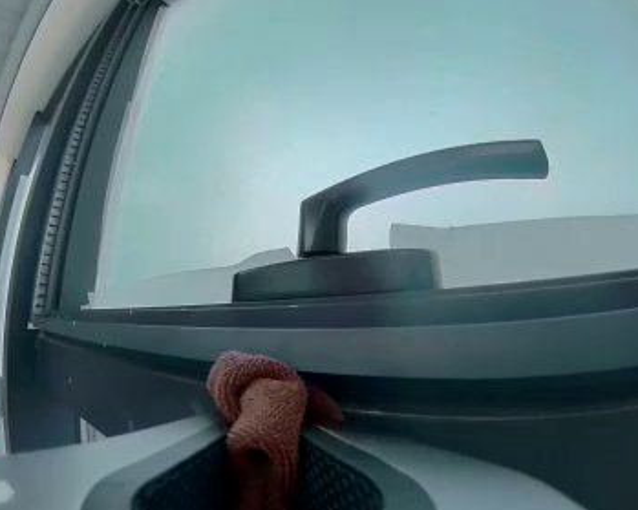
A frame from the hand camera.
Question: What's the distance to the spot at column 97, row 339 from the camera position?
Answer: roughly 5.8 inches

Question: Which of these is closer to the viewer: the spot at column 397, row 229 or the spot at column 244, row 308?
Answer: the spot at column 244, row 308

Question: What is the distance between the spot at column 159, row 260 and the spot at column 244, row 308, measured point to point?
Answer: roughly 7.5 inches

